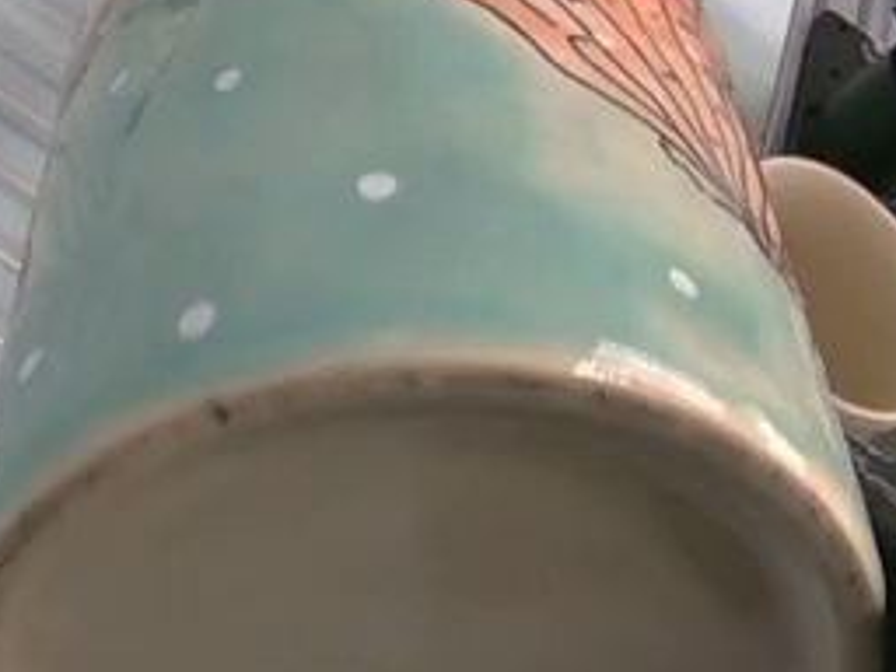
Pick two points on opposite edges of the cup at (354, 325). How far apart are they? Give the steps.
True span ~ 7.1 cm
Opposite edges: (29, 250), (840, 437)
Apparent span = sqrt((840 - 29)**2 + (437 - 250)**2) = 832 px
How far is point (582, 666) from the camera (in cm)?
10.7
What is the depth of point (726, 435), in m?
0.095
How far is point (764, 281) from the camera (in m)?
0.113
